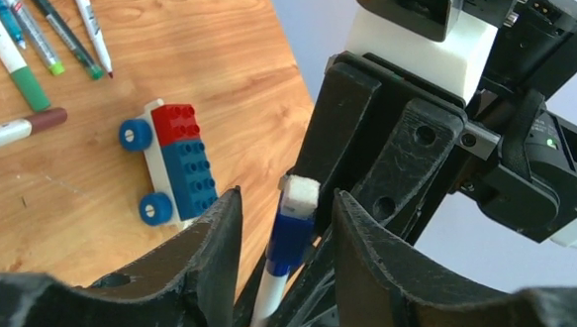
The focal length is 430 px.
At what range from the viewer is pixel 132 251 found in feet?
1.122

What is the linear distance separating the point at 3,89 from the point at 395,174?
26.9cm

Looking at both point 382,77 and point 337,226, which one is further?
point 382,77

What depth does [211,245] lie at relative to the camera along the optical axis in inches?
3.77

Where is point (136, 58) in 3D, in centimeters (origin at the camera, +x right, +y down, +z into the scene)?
(-14.1, -9.7, 39.4)

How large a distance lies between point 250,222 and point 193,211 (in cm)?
13.9

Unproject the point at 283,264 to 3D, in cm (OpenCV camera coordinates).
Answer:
(-0.2, 3.5, 15.3)

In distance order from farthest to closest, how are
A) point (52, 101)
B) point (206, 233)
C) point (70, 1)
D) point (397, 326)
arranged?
point (70, 1) > point (52, 101) > point (206, 233) > point (397, 326)

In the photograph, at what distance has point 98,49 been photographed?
35.4 centimetres

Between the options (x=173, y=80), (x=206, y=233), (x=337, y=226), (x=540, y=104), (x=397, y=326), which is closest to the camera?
(x=397, y=326)

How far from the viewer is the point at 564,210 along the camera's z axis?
260 mm

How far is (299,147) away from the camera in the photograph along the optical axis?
61.5 centimetres

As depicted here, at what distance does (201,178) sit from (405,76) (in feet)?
0.732

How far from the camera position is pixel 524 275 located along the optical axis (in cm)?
70.1

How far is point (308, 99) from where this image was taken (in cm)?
68.2

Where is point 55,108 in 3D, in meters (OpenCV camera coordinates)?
(-0.168, -0.040, 0.307)

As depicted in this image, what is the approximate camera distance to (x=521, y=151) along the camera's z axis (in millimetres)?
240

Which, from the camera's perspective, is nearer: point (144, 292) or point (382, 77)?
point (144, 292)

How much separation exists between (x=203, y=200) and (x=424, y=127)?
0.742 feet

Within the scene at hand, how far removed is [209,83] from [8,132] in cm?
23.5

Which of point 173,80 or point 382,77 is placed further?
point 173,80

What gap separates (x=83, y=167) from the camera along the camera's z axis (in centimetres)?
32.3

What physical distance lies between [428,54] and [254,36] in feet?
1.486
